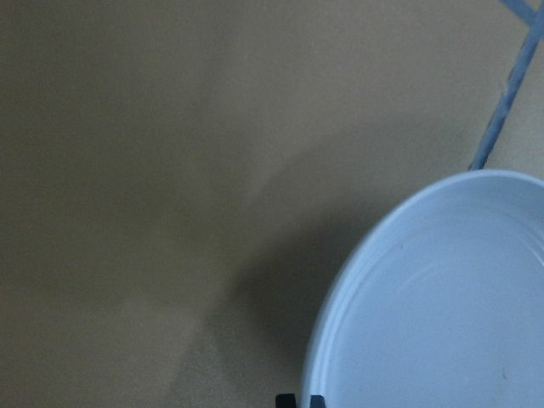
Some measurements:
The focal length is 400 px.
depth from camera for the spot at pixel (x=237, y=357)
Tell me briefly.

That's 19.2 centimetres.

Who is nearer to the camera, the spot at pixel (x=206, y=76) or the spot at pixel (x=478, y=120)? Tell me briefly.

That's the spot at pixel (x=206, y=76).

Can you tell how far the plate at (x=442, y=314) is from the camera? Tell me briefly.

The camera is 20.2 centimetres from the plate at (x=442, y=314).

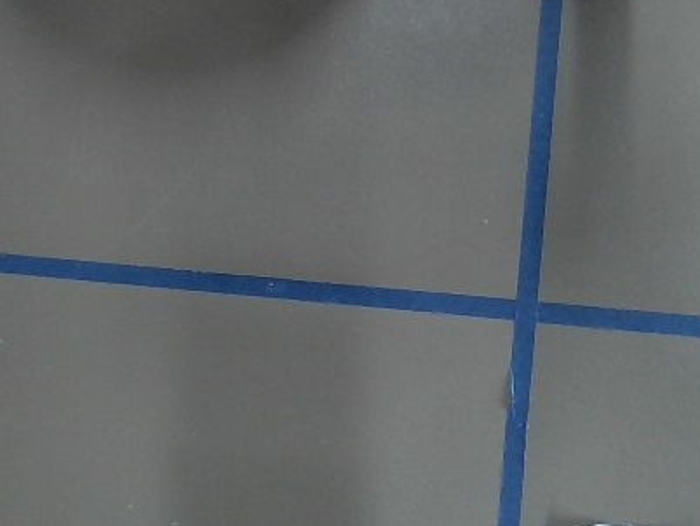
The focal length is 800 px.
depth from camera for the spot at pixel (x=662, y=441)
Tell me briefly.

That's 38.4 centimetres.

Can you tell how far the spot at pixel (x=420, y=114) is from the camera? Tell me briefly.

The camera is 40.0 centimetres from the spot at pixel (x=420, y=114).

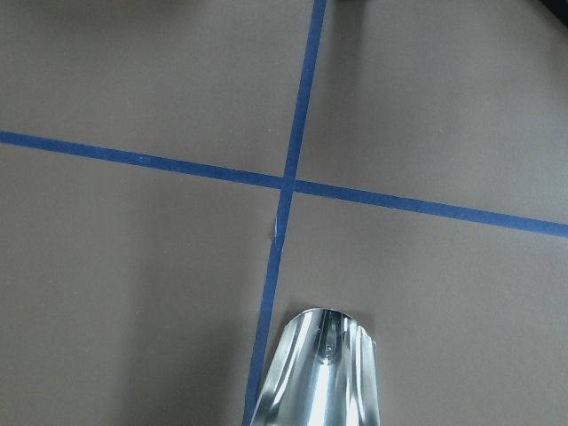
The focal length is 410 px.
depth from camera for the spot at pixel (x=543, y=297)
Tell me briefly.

That's 33.4 centimetres.

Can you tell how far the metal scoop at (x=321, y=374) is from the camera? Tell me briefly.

The camera is 32.3 centimetres from the metal scoop at (x=321, y=374).

